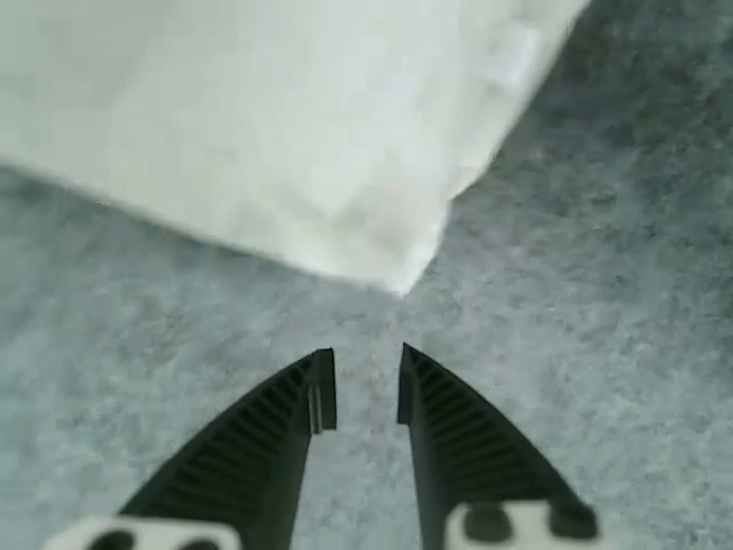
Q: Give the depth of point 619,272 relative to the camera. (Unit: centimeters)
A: 16.5 centimeters
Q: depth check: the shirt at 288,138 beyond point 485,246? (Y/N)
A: N
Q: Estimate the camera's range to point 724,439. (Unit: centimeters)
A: 20.4 centimeters
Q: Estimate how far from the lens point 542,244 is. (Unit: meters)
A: 0.157 meters
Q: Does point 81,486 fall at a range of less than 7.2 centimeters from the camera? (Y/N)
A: N
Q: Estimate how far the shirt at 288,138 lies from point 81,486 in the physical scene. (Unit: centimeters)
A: 13.5 centimeters
